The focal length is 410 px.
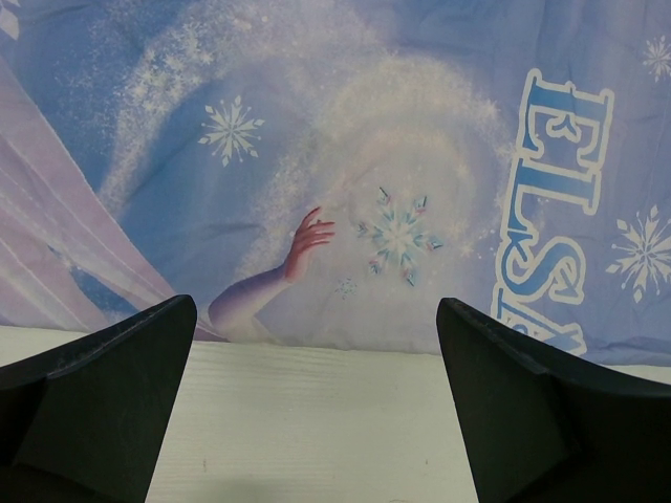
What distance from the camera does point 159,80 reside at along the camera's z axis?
258mm

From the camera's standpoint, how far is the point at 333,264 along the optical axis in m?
0.284

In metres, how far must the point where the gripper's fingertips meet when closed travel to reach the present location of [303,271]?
0.133

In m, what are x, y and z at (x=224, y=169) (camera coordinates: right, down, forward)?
(-0.070, -0.058, 0.269)

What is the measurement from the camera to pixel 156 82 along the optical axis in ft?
0.846

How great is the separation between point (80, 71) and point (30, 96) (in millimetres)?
33

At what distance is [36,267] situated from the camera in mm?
253

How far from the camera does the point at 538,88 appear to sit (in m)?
0.297

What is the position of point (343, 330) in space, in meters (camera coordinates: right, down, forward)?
(0.008, 0.051, 0.289)

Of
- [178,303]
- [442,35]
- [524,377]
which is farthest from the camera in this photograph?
[442,35]

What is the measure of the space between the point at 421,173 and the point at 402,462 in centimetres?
21.6

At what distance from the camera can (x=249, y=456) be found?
0.952 ft

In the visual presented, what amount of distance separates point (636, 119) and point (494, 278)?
0.551 ft

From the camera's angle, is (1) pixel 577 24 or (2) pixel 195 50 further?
(1) pixel 577 24

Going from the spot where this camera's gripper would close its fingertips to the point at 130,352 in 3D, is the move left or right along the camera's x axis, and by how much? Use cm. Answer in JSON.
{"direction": "left", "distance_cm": 4.5}

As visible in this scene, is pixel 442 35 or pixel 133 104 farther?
pixel 442 35

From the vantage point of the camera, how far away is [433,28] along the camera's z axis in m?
0.282

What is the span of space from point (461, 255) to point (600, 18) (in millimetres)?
205

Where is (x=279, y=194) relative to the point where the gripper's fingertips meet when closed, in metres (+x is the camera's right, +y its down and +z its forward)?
(-0.029, -0.059, 0.126)

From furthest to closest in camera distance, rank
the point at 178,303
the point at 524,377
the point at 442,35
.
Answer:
the point at 442,35 → the point at 178,303 → the point at 524,377

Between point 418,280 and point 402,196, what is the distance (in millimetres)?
61

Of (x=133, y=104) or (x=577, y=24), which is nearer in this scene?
(x=133, y=104)

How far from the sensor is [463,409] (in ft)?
0.396

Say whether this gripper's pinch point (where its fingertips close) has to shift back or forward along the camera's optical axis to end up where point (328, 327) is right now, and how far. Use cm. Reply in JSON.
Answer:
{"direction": "forward", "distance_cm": 13.7}

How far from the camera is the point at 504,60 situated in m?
0.292

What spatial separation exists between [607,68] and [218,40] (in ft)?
0.934

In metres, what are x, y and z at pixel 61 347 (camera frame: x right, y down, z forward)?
(-0.063, 0.021, 0.095)
